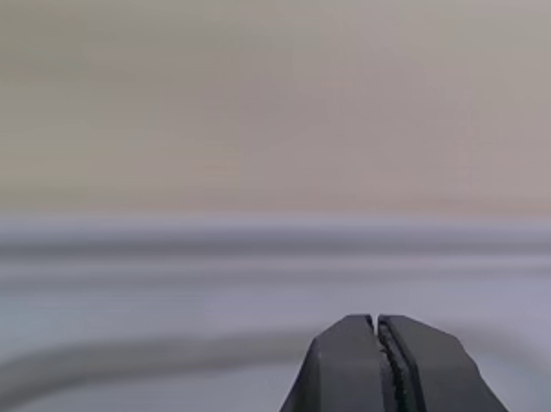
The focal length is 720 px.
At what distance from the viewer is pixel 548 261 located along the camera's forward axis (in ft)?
0.498

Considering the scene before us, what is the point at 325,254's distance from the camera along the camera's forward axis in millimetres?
135

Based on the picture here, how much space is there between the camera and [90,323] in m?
0.111

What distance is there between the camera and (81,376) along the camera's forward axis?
10.6cm

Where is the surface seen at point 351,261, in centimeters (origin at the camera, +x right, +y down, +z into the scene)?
(1.4, 1.1, 13.6)

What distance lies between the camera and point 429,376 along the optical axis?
72 millimetres

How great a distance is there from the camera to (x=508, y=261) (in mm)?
149

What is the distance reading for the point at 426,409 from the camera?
67 mm

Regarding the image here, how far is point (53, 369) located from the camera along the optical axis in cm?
10.5

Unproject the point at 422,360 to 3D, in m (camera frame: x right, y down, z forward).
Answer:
(0.016, 0.016, 0.075)

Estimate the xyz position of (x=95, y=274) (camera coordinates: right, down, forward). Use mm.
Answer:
(-29, 11, 117)

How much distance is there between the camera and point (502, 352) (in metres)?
0.136
